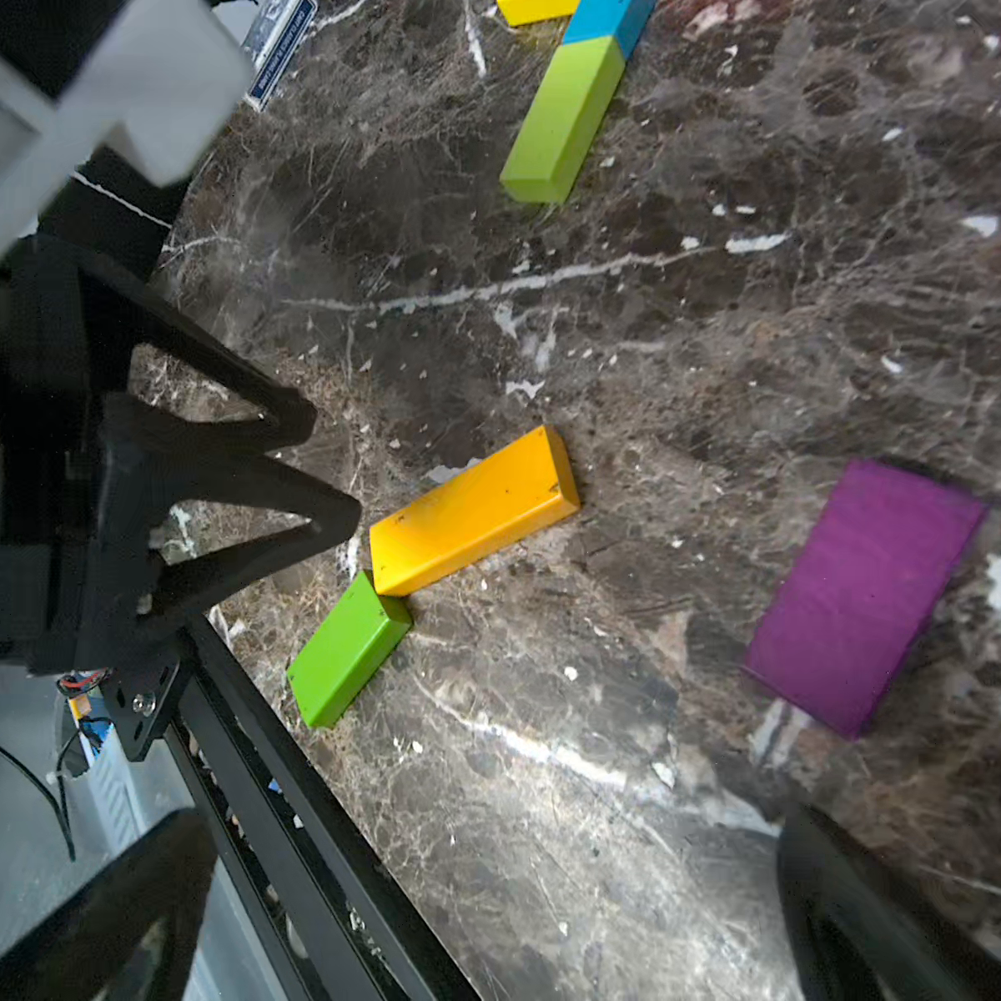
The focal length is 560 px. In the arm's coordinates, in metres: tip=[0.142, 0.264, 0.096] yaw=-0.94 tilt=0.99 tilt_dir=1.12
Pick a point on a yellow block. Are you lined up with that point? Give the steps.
Yellow block: pixel (505, 498)
Where the gripper would land if lowered vertically: (665, 799)
Gap right in the image ≈ -0.043 m
Gap up in the image ≈ 0.091 m
Image right, in the arm's axes = (cos(yaw), sin(yaw)) = (cos(-0.94), sin(-0.94)) = (0.590, -0.808)
Image up, in the arm's axes = (-sin(yaw), cos(yaw)) = (0.808, 0.590)
Move = gap right × image right + gap up × image up = -0.043 × (0.590, -0.808) + 0.091 × (0.808, 0.590) = (0.048, 0.088) m
Target = tip + move = (0.142, 0.264) + (0.048, 0.088) = (0.190, 0.352) m
Length of the move = √(0.048² + 0.088²) = 0.100 m
Lined up (within 0.02 m)? 0.100 ≥ 0.02, so no
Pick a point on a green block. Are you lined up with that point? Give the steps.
Green block: pixel (588, 64)
Where the gripper would land if lowered vertically: (665, 799)
Gap right in the image ≈ 0.004 m
Gap up in the image ≈ 0.260 m
Image right, in the arm's axes = (cos(yaw), sin(yaw)) = (cos(-0.94), sin(-0.94)) = (0.590, -0.808)
Image up, in the arm's axes = (-sin(yaw), cos(yaw)) = (0.808, 0.590)
Move = gap right × image right + gap up × image up = 0.004 × (0.590, -0.808) + 0.260 × (0.808, 0.590) = (0.212, 0.150) m
Target = tip + move = (0.142, 0.264) + (0.212, 0.150) = (0.354, 0.414) m
Length of the move = √(0.212² + 0.150²) = 0.260 m
Lined up (within 0.02 m)? 0.260 ≥ 0.02, so no
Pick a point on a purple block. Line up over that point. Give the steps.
Purple block: pixel (850, 610)
Where the gripper would land if lowered vertically: (665, 799)
Gap right in the image ≈ 0.054 m
Gap up in the image ≈ 0.042 m
Image right, in the arm's axes = (cos(yaw), sin(yaw)) = (cos(-0.94), sin(-0.94)) = (0.590, -0.808)
Image up, in the arm's axes = (-sin(yaw), cos(yaw)) = (0.808, 0.590)
Move = gap right × image right + gap up × image up = 0.054 × (0.590, -0.808) + 0.042 × (0.808, 0.590) = (0.066, -0.019) m
Target = tip + move = (0.142, 0.264) + (0.066, -0.019) = (0.208, 0.245) m
Length of the move = √(0.066² + (-0.019)²) = 0.069 m
Lined up before moving (within 0.02 m)? 0.069 ≥ 0.02, so no
